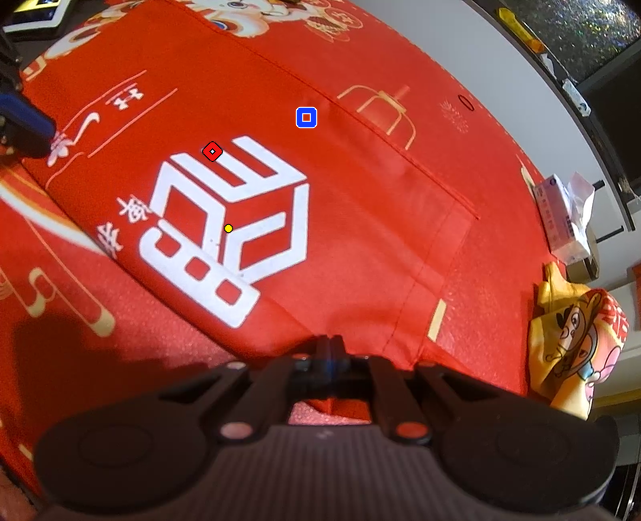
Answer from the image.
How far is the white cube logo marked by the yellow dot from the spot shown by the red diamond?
About 5.0 cm apart.
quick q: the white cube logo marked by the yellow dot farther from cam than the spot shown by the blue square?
No.
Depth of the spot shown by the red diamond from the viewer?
The depth is 14.7 cm.
